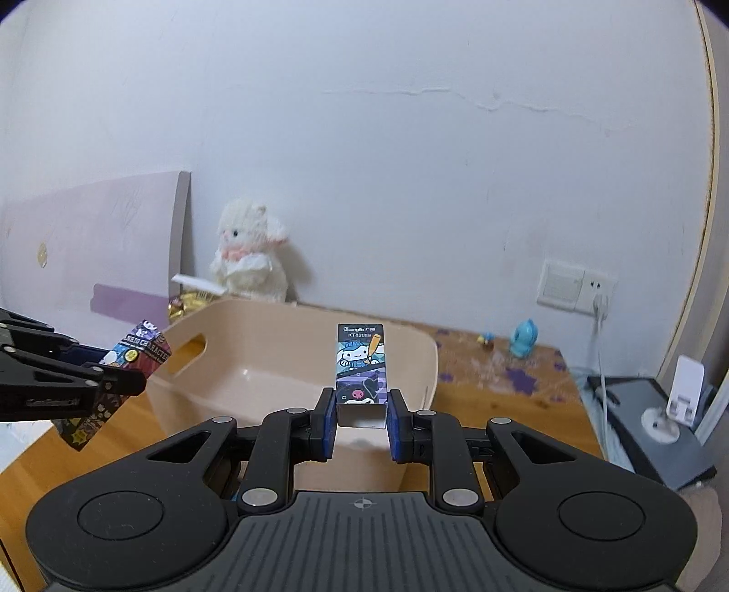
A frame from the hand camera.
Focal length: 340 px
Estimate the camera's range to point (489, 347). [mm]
approximately 619 mm
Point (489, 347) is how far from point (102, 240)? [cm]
approximately 101.0 cm
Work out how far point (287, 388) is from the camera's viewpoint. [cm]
approximately 46.1 cm
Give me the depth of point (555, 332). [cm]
approximately 63.1 cm
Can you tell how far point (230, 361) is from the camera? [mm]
approximately 469 mm
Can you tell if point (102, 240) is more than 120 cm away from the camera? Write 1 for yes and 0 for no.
0
